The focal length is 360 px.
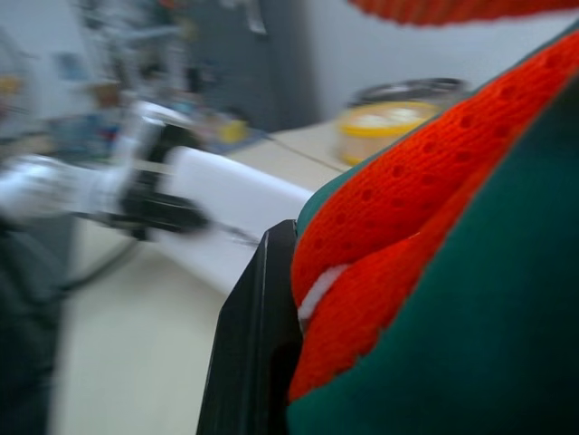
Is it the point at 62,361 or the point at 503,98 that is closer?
the point at 503,98

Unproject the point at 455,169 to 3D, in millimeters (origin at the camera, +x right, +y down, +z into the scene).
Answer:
(27, -8, 55)

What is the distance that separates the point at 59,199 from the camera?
341mm

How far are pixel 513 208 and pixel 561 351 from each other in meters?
0.02

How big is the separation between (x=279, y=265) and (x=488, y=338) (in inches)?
1.44

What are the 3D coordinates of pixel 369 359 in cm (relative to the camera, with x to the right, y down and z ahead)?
(1.3, 2.1, 5.3)

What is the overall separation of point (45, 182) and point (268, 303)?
36.3cm

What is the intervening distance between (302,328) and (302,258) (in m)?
0.01

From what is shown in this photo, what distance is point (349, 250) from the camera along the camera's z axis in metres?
0.06

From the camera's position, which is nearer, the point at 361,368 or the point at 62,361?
the point at 361,368

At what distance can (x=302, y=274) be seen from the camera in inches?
2.40

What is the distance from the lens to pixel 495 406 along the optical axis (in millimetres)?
47

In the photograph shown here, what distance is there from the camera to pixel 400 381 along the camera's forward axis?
0.168 feet

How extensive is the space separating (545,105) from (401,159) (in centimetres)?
2.0

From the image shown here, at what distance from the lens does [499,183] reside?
48 mm

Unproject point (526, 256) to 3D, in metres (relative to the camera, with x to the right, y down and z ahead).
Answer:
(0.031, 0.005, 0.045)

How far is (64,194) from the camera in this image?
13.31 inches

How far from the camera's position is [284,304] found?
0.06 metres

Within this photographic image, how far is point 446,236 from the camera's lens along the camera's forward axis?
51mm

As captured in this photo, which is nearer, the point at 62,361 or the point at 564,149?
the point at 564,149
